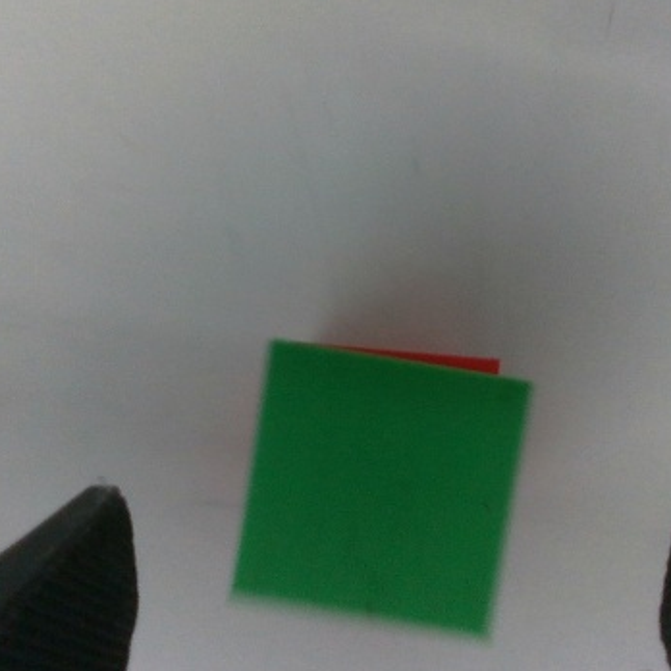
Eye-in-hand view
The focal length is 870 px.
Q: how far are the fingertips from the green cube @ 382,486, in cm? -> 3.9
